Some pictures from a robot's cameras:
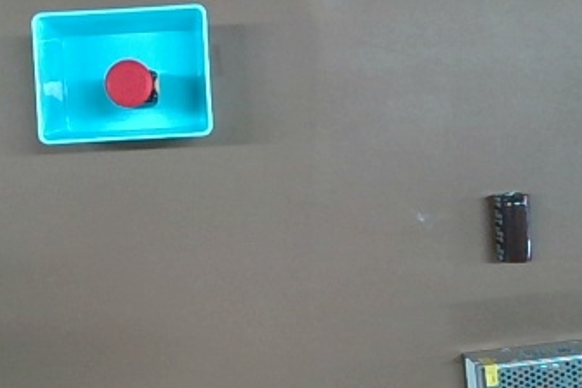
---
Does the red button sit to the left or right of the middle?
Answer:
Left.
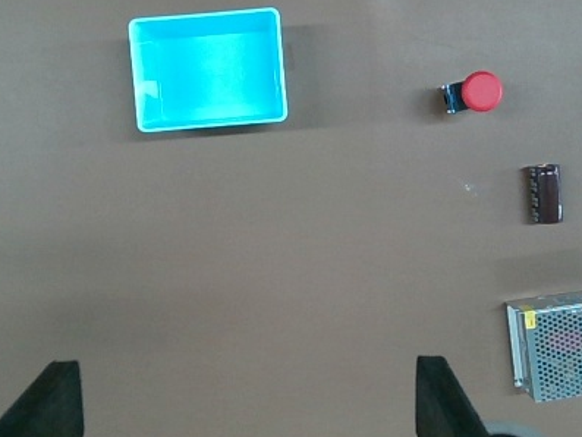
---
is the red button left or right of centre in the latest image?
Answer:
Right.
